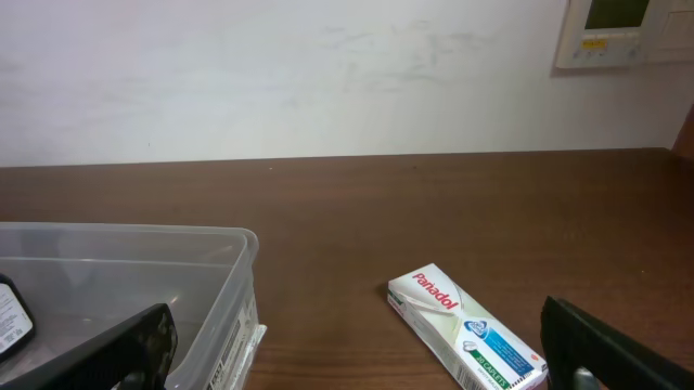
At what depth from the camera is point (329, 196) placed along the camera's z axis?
0.504 meters

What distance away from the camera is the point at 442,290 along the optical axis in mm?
293

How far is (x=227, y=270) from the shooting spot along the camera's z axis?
0.269 metres

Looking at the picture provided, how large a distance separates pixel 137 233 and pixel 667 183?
26.36 inches

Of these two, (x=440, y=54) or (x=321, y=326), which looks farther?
(x=440, y=54)

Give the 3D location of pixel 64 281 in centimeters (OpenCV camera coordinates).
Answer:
(-23.9, 7.5, 29.8)

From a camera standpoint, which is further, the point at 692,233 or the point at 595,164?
the point at 595,164

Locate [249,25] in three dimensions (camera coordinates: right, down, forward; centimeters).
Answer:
(-14.1, -25.3, 52.5)

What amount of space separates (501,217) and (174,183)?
0.488m

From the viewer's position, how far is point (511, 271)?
35.5 cm

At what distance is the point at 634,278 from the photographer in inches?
13.36

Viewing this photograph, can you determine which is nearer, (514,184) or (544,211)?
(544,211)

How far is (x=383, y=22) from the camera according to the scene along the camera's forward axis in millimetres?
521

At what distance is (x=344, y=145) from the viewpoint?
0.620 meters

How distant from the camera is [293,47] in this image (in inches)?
21.26

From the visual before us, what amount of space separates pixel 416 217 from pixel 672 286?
0.255 meters

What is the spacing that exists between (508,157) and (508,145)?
0.099ft
